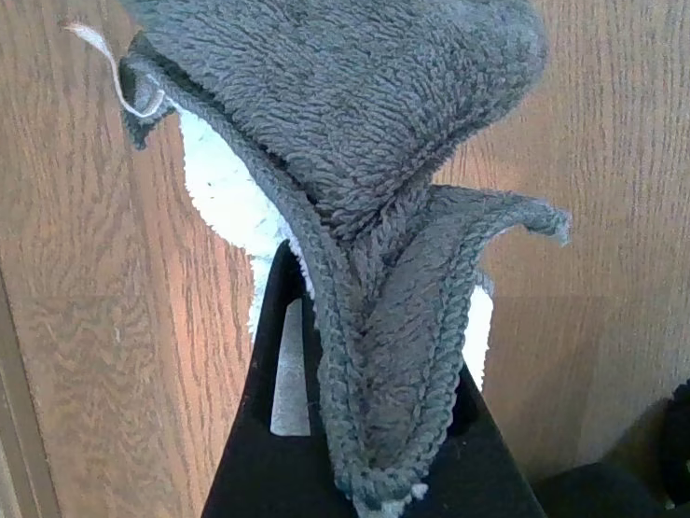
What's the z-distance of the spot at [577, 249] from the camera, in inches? 19.1in
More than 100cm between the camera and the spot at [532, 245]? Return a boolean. False
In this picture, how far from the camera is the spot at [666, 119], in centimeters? 45.3cm
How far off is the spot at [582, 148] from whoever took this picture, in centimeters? 45.7cm
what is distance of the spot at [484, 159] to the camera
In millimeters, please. 457mm
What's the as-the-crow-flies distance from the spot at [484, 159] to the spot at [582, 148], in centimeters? 7.0cm
